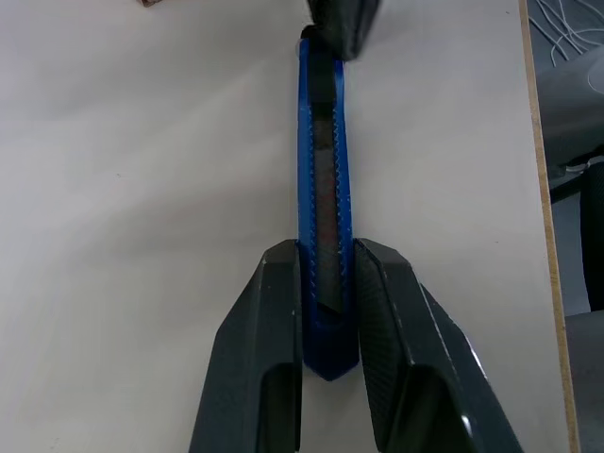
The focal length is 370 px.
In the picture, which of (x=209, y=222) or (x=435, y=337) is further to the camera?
(x=209, y=222)

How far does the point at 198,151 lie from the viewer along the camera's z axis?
117 millimetres

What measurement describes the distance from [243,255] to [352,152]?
0.05 m

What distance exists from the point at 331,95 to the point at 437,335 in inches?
3.13

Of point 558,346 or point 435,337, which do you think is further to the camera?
point 558,346

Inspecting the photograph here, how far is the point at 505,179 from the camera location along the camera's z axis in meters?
0.11

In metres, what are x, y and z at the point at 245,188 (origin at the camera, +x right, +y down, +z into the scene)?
(-0.016, -0.012, 0.110)

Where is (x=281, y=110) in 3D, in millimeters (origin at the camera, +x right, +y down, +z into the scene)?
(-6, -38, 120)

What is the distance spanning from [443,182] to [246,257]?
0.06 metres

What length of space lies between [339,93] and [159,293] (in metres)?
0.08

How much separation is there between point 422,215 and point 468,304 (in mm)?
28

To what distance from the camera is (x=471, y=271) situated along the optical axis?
0.10 meters

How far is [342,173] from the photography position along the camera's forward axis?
105 mm

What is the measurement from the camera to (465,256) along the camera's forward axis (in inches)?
4.10

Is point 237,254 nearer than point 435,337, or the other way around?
point 435,337

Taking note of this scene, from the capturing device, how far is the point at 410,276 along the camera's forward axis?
0.242 feet

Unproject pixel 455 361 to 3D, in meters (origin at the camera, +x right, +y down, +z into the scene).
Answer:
(0.025, 0.022, 0.060)

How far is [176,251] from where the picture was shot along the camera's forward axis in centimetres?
10.5

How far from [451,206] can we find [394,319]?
0.06m

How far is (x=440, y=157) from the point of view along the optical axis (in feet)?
0.38

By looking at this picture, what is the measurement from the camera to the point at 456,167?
0.12 meters
